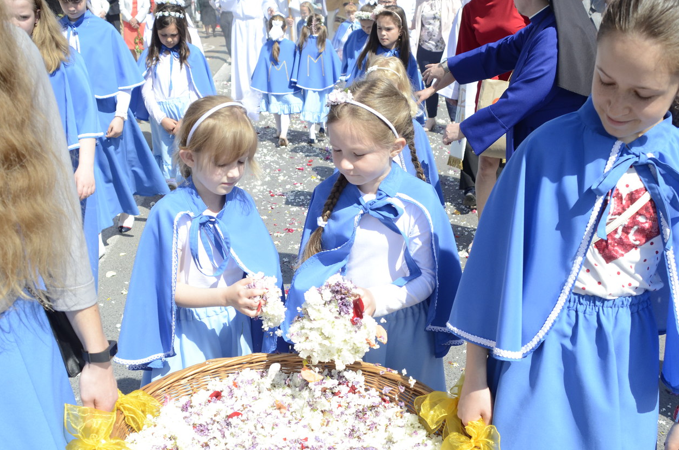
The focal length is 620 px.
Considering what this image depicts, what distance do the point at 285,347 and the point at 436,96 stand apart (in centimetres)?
765

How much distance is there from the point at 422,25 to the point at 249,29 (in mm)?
3184

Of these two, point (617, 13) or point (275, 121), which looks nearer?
point (617, 13)

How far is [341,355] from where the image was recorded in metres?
2.24

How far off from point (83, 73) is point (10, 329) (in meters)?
3.03

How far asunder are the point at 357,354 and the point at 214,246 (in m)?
0.88

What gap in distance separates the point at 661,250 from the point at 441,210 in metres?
1.04

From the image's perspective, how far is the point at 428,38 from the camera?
9921 mm

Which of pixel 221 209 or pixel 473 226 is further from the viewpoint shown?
pixel 473 226

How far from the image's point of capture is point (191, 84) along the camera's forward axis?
20.8 feet

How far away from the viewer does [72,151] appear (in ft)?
13.7

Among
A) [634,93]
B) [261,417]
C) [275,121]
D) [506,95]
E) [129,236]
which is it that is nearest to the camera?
[634,93]

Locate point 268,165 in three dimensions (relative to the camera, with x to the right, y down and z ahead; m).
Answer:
(-0.95, -0.80, 8.41)

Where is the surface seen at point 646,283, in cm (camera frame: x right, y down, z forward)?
(89, 17, 177)

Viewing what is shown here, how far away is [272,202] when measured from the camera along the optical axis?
6.91 meters

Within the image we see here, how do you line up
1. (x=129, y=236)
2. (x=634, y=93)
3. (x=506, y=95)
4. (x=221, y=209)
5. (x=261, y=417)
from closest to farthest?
(x=634, y=93), (x=261, y=417), (x=221, y=209), (x=506, y=95), (x=129, y=236)

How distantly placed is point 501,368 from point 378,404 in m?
0.60

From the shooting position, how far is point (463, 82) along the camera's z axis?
13.4ft

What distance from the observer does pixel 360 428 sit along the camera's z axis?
7.47 feet

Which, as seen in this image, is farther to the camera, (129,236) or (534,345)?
(129,236)

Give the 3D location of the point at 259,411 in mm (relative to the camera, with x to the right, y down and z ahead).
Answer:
(-305, 707, 2345)

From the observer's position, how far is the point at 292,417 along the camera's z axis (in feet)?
7.78

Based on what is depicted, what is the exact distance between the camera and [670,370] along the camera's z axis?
184cm
